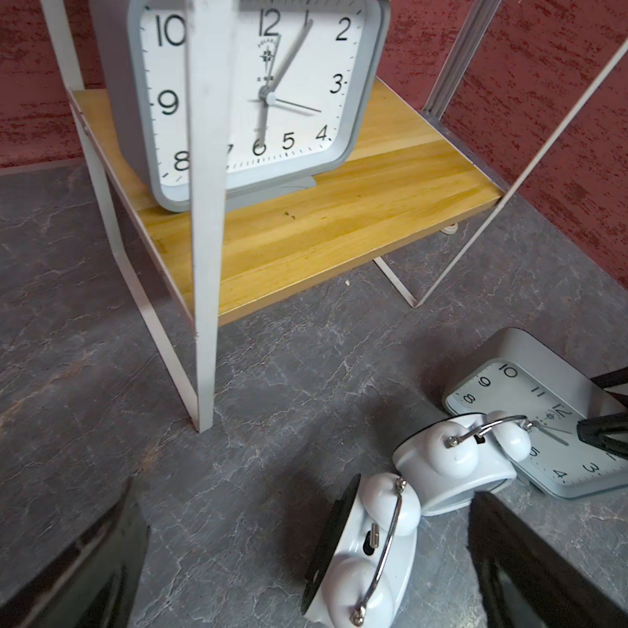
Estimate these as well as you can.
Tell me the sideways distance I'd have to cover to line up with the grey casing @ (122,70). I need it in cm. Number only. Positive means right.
-7.8
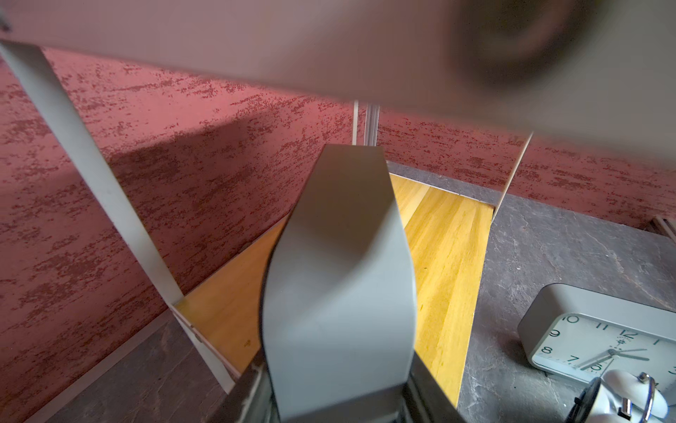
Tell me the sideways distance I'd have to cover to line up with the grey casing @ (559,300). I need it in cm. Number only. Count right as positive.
25.3
